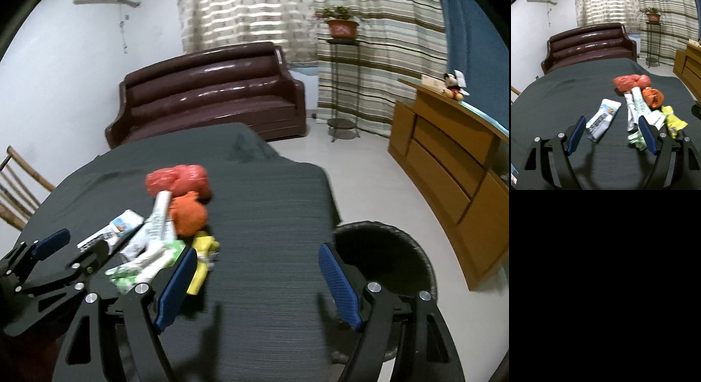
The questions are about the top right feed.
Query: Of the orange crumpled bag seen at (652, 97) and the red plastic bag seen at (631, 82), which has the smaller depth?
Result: the orange crumpled bag
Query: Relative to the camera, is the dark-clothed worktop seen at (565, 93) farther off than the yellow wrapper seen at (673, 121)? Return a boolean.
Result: true
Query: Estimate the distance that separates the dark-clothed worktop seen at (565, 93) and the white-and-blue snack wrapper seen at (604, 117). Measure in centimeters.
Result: about 17.4 centimeters
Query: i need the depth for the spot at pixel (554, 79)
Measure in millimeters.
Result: about 397 millimeters
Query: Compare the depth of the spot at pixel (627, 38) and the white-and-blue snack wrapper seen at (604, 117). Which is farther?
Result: the spot at pixel (627, 38)
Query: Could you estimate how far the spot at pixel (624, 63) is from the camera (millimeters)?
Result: about 451 millimeters
